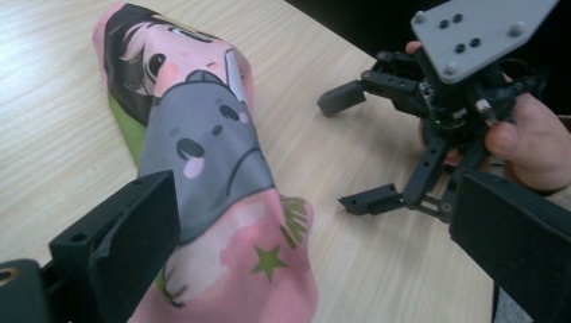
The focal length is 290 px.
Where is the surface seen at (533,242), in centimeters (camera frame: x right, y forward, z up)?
(5.7, 6.6, -1.9)

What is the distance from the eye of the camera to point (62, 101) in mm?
199

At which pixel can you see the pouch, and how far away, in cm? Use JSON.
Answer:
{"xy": [202, 141], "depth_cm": 11.9}

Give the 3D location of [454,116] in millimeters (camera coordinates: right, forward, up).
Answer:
(111, 191, 30)

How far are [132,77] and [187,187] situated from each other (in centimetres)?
9.7

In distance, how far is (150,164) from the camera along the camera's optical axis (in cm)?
12.1

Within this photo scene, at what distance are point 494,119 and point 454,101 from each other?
25 mm

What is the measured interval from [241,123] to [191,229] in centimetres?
5.0

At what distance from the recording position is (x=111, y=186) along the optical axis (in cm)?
17.9

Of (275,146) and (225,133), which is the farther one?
(275,146)

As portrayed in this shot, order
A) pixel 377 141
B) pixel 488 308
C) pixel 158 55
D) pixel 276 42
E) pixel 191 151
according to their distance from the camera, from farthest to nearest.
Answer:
pixel 276 42 > pixel 377 141 > pixel 488 308 > pixel 158 55 > pixel 191 151

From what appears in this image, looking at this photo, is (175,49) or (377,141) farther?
(377,141)

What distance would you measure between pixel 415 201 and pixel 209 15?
0.874ft

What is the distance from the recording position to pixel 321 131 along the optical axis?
0.856 feet

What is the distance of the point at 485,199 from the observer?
7.9 centimetres

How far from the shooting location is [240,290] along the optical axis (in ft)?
0.371

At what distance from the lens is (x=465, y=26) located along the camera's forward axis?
161mm

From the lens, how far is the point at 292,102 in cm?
27.0
